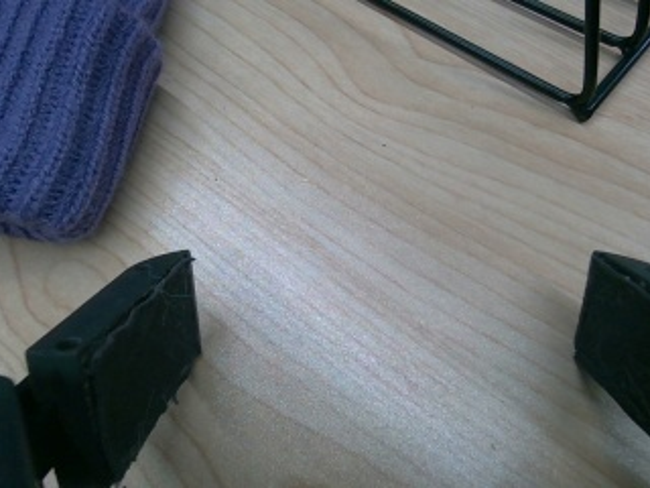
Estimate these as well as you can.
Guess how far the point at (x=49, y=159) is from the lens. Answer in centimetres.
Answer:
Close to 10.4 centimetres.
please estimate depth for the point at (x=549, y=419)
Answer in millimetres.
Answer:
That's 89 millimetres.
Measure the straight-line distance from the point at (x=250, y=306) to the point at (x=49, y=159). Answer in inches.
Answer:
Looks like 2.2 inches.
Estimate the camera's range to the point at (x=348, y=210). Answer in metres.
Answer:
The point at (x=348, y=210) sits about 0.115 metres away.
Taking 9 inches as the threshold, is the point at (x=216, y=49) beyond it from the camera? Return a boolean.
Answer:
false
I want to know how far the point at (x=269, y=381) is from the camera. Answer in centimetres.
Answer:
That's 9.6 centimetres.
